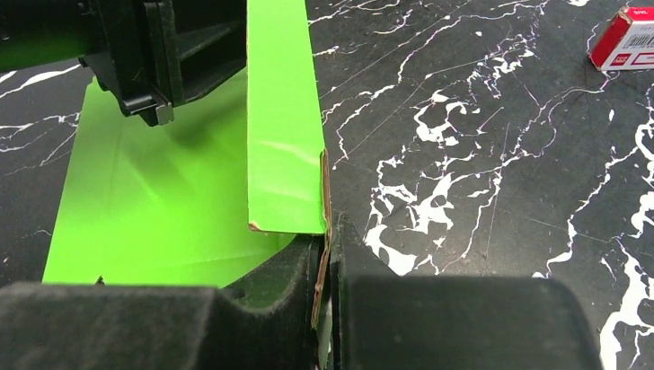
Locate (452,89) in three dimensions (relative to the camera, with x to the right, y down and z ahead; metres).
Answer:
(0.080, -0.061, 0.243)

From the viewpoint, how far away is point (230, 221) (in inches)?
7.76

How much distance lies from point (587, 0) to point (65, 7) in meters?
0.346

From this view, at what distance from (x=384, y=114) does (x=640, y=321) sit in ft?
0.532

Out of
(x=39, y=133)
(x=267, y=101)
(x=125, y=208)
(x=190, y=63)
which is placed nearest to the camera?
(x=267, y=101)

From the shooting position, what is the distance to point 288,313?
0.071 m

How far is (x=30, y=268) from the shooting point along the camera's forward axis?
0.186m

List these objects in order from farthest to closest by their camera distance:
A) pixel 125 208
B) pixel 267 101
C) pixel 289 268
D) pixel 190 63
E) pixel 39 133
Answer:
pixel 39 133, pixel 125 208, pixel 190 63, pixel 267 101, pixel 289 268

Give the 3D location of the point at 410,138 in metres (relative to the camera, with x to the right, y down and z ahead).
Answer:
(0.049, -0.027, 0.223)

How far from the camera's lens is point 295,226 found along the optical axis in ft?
0.360

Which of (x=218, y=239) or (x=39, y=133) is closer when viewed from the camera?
(x=218, y=239)

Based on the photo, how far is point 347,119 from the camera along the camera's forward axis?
0.230 metres

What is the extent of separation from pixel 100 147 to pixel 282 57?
0.455ft

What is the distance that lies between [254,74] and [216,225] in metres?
0.090

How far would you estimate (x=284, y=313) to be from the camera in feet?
0.218

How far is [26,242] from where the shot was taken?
0.192 m

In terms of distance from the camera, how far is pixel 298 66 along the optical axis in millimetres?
139

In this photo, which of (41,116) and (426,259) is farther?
(41,116)

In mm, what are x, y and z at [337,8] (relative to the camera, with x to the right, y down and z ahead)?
(8, -131, 285)

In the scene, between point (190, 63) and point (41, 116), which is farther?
point (41, 116)

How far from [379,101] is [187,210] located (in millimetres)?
127

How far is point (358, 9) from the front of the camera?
0.284 metres

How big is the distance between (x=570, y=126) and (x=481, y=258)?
0.110 m
